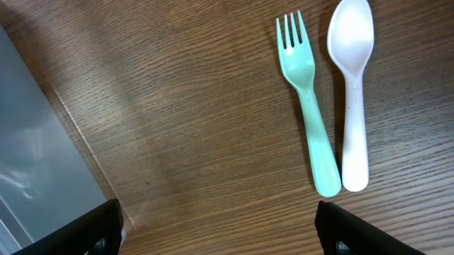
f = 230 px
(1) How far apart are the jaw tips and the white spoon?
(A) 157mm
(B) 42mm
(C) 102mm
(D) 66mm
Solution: (A) 157mm
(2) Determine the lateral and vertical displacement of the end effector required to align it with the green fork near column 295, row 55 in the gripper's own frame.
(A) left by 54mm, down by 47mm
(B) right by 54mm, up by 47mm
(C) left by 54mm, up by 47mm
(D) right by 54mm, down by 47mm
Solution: (B) right by 54mm, up by 47mm
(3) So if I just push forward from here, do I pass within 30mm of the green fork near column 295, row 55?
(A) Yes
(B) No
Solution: (B) No
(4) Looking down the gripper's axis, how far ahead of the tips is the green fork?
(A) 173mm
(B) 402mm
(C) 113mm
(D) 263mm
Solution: (C) 113mm
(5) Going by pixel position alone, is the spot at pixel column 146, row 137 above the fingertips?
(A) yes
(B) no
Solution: (A) yes
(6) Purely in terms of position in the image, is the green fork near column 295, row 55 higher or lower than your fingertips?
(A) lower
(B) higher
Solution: (B) higher
